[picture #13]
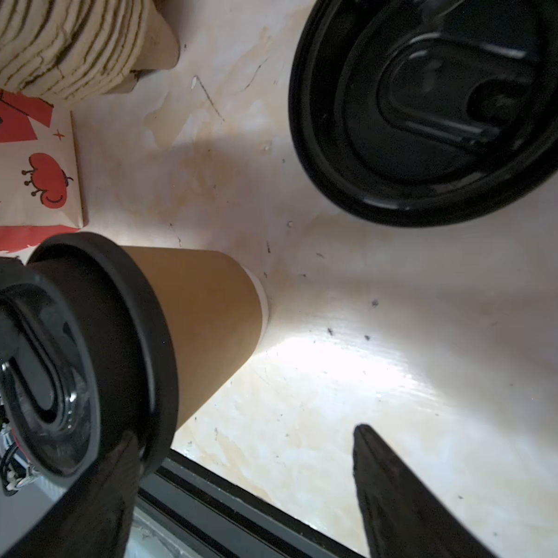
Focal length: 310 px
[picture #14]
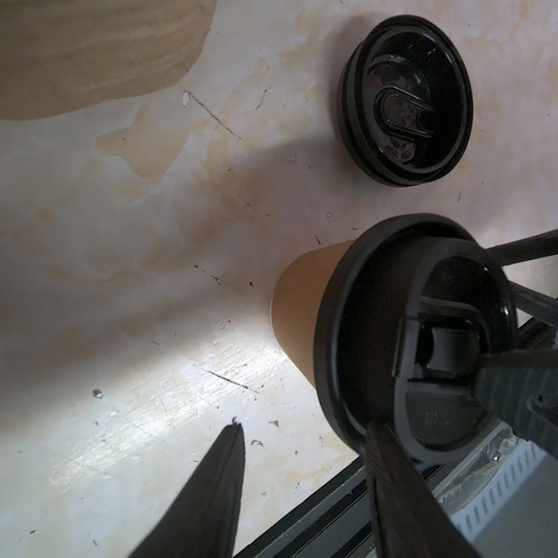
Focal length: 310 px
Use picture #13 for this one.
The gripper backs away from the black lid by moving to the left.
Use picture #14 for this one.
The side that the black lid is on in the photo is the right.
